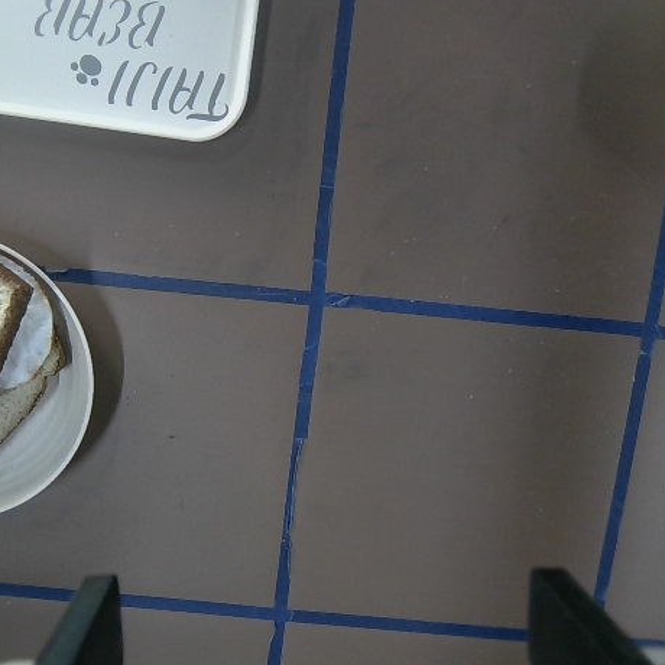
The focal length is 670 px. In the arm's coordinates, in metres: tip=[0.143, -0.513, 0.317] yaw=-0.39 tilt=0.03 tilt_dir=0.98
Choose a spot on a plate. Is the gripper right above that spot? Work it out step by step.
Plate: at (38, 451)
Spot straight below the gripper: (285, 387)
Error right in the picture: about -0.179 m
Error up in the picture: about -0.040 m
Picture right, in the arm's axes = (cos(yaw), sin(yaw)) = (cos(-0.39), sin(-0.39)) = (0.925, -0.380)
Picture up, in the arm's axes = (-sin(yaw), cos(yaw)) = (0.380, 0.925)
Move = error right * picture right + error up * picture up = -0.179 * (0.925, -0.380) + (-0.040) * (0.380, 0.925) = (-0.181, 0.031) m
Goal = tip + move = (0.143, -0.513) + (-0.181, 0.031) = (-0.038, -0.482) m
Distance to move = sqrt((-0.181)^2 + 0.031^2) = 0.184 m
Lined up (within 0.02 m)? 0.184 >= 0.02, so no
